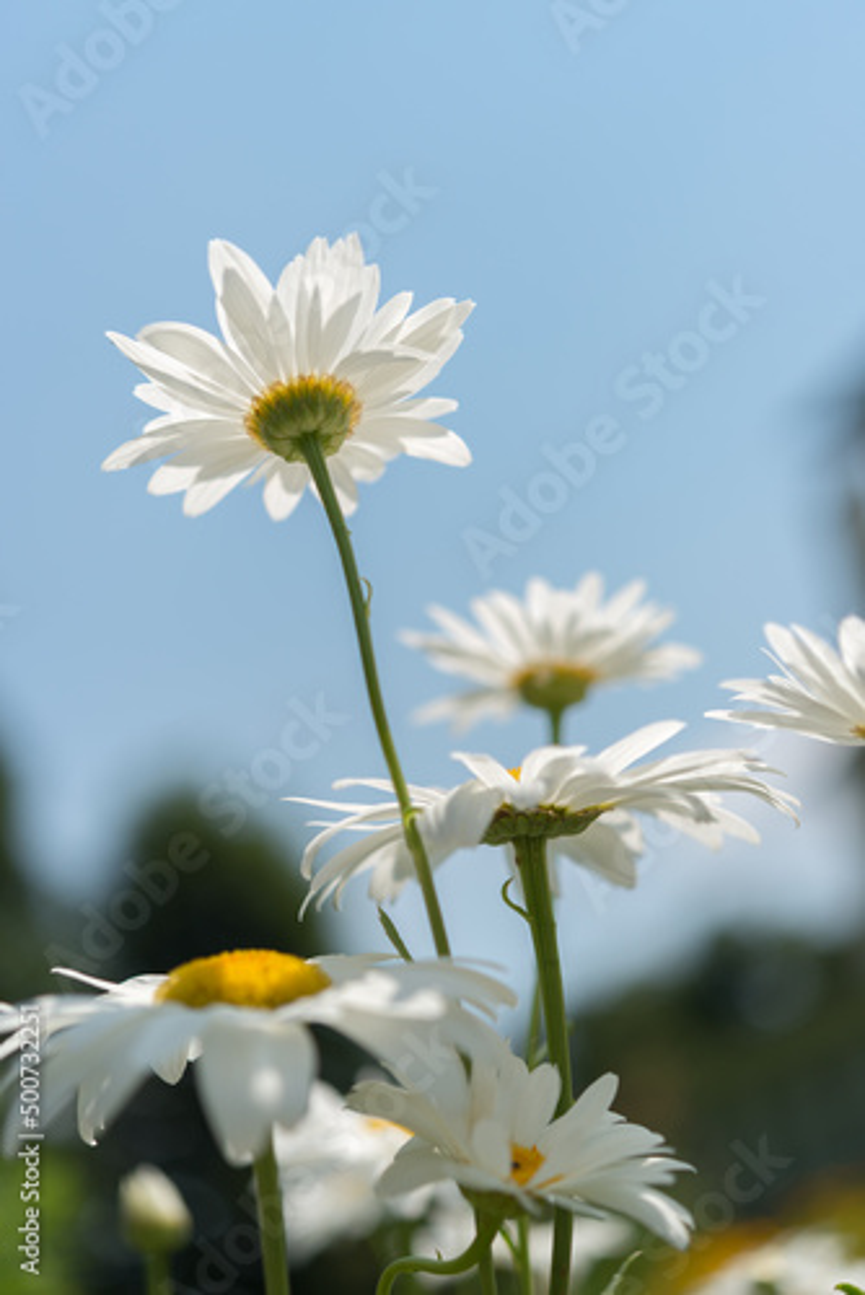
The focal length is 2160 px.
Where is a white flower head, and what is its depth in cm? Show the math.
Pixel: (550, 811)
Opposite edges: (306, 848), (773, 770)
Apparent size = sqrt((773 - 306)**2 + (848 - 770)**2) = 473 px
Actual size ~ 8.1 cm
Depth = focal length * actual size / apparent size = 2160 * 8.1 / 473 = 37.0 cm
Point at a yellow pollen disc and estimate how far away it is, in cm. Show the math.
Pixel: (244, 980)
Opposite edges: (156, 990), (327, 977)
Apparent size = sqrt((327 - 156)**2 + (990 - 977)**2) = 171 px
Actual size ~ 2.6 cm
Depth = focal length * actual size / apparent size = 2160 * 2.6 / 171 = 32.8 cm
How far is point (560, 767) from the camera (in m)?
0.368
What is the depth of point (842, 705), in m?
0.411
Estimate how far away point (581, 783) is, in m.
0.370
